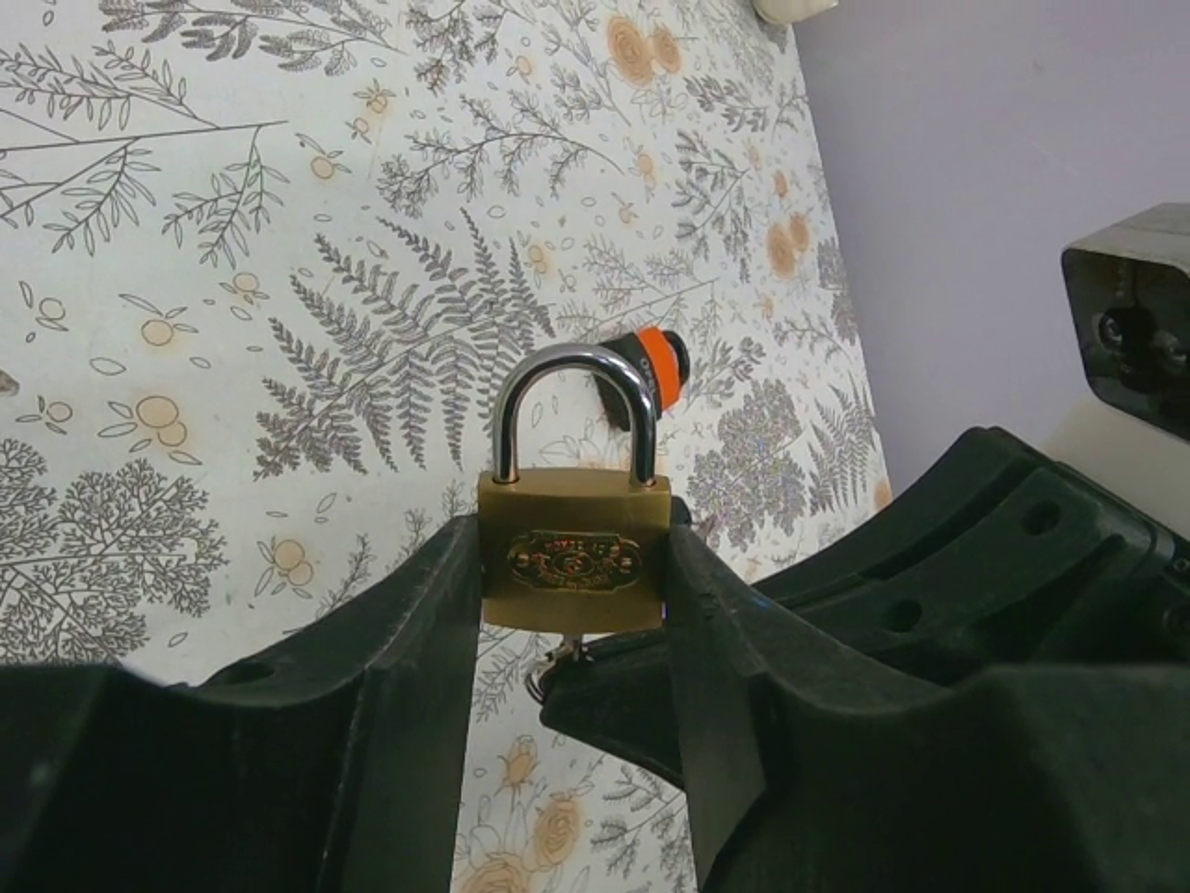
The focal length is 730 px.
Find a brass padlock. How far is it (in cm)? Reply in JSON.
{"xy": [571, 538], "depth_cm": 13.7}
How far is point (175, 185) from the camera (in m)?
0.225
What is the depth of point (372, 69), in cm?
28.3
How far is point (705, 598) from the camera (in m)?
0.101
